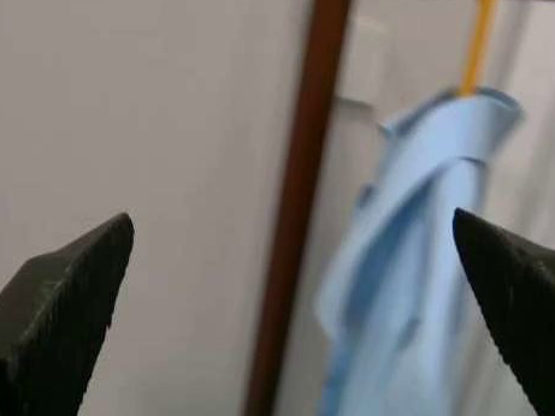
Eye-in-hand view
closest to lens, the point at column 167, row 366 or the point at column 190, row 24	point at column 190, row 24
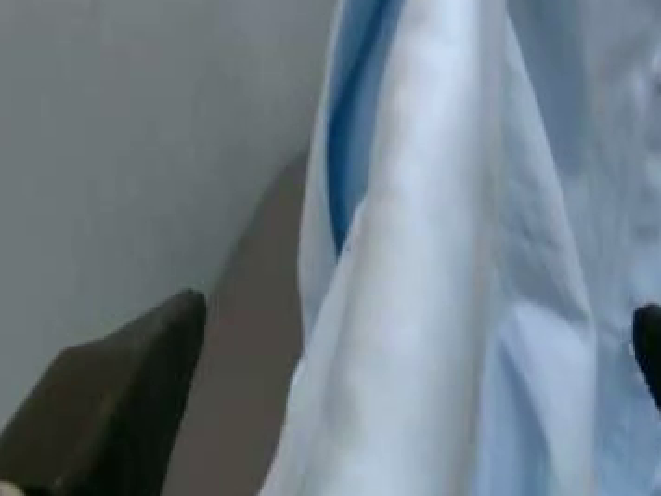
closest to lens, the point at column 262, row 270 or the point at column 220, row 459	point at column 220, row 459
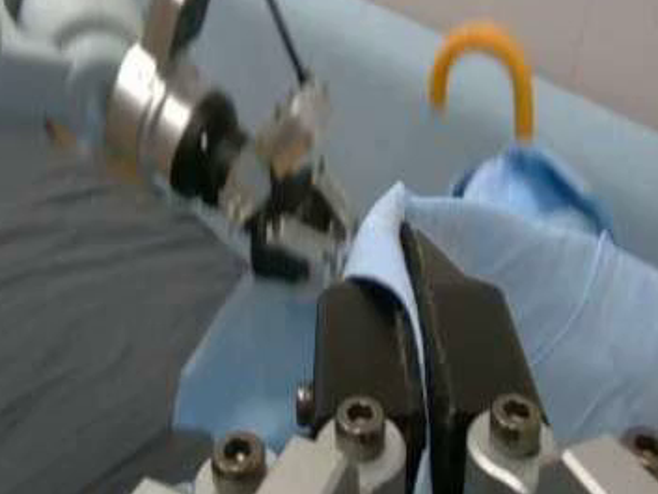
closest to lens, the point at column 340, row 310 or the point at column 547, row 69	point at column 340, row 310
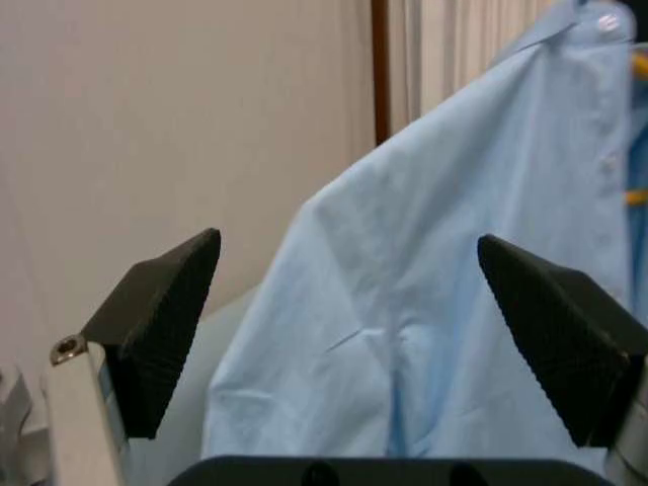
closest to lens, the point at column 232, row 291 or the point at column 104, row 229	point at column 104, row 229
